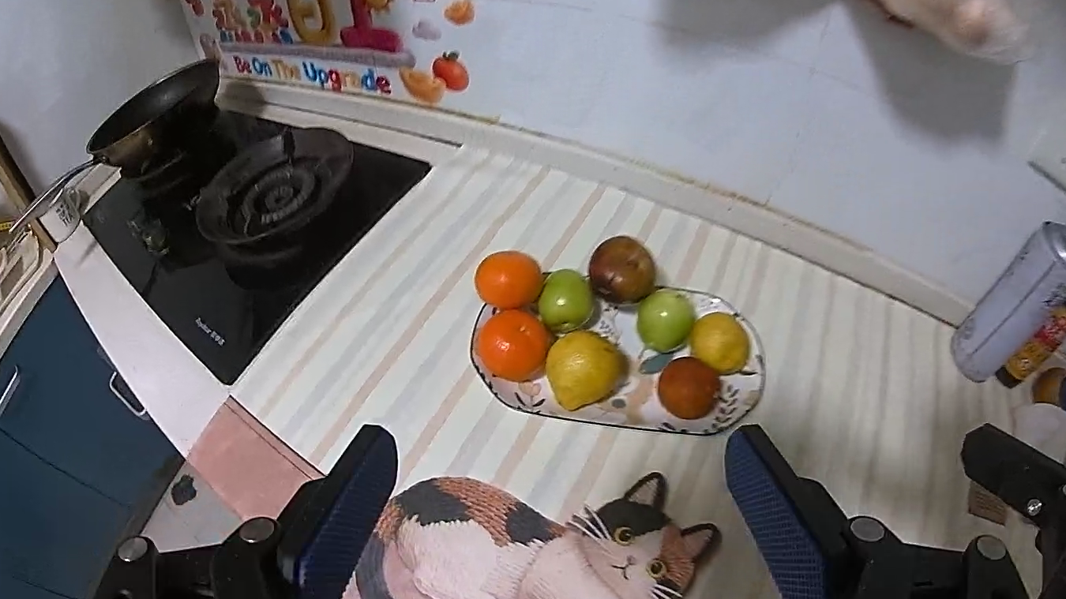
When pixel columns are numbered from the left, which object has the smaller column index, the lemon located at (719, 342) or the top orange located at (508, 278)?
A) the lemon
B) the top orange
B)
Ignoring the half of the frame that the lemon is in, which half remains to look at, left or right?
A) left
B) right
A)
